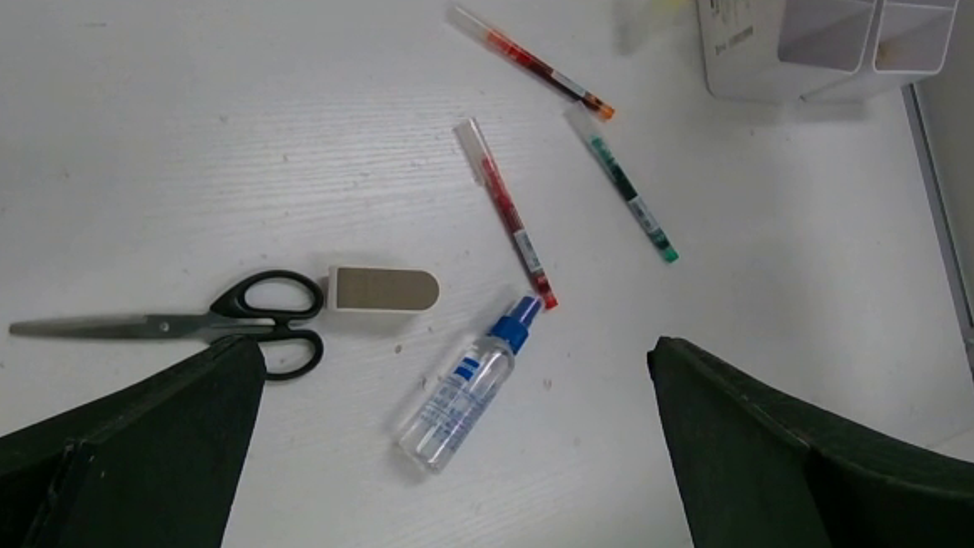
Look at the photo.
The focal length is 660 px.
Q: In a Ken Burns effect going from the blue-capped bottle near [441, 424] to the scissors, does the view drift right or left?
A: left
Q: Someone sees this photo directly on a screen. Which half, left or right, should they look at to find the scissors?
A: left
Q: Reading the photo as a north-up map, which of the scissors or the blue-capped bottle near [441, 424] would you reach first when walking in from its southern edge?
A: the blue-capped bottle
